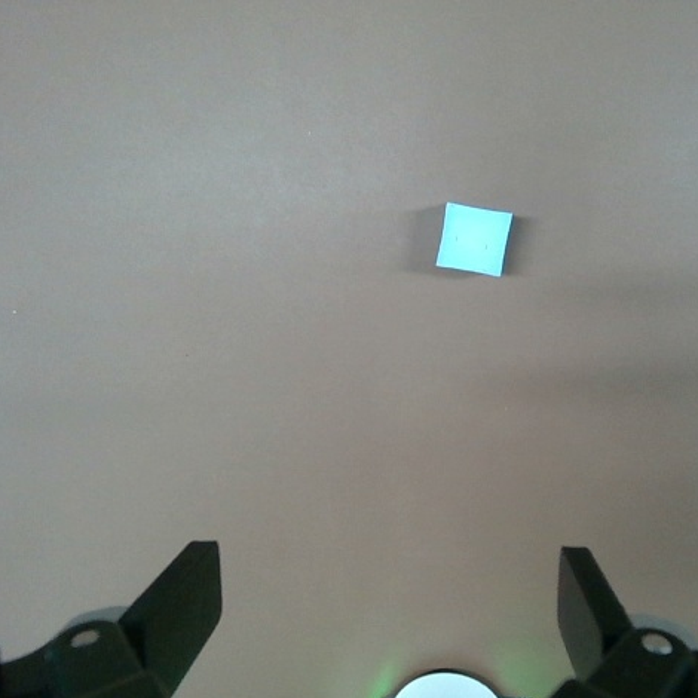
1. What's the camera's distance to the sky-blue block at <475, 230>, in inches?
21.1 in
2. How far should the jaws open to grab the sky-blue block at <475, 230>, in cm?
6.0 cm
